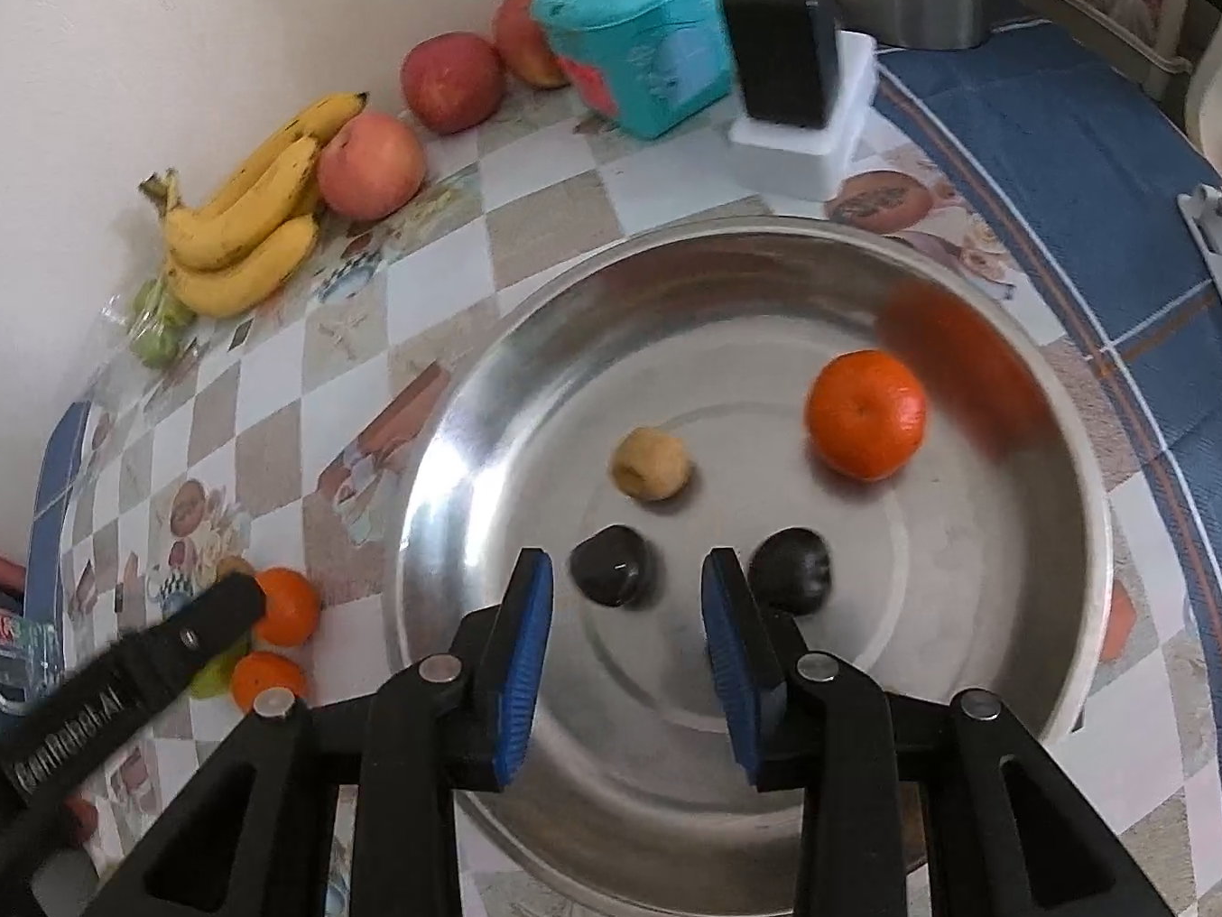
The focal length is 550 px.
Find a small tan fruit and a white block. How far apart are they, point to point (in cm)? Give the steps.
Small tan fruit: at (650, 465), depth ≈ 17.5 cm
White block: at (800, 158), depth ≈ 20.6 cm
Offset across the image ≈ 14.2 cm
Depth offset = 20.6 − 17.5 = 3.1 cm
Distance = √(offset across the image² + depth offset²) = √(14.2² + 3.1²) = 14.5 cm
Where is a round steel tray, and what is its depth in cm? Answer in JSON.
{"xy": [534, 362], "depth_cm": 20.8}
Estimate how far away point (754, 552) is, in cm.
17.7
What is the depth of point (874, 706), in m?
0.064
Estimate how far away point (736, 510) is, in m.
0.184
